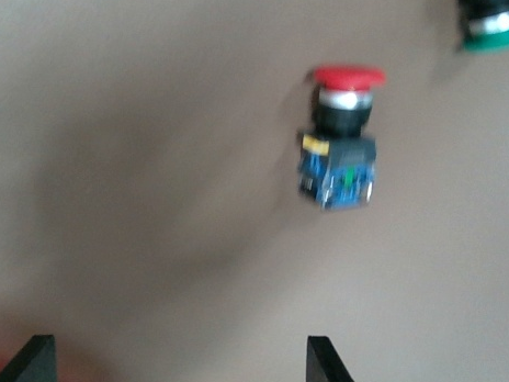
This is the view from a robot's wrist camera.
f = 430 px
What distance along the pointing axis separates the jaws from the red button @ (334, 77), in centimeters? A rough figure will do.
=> ~8 cm
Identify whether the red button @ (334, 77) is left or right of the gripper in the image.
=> Right
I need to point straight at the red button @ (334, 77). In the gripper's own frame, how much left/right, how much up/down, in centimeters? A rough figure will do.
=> Right by 8 cm, then up by 11 cm
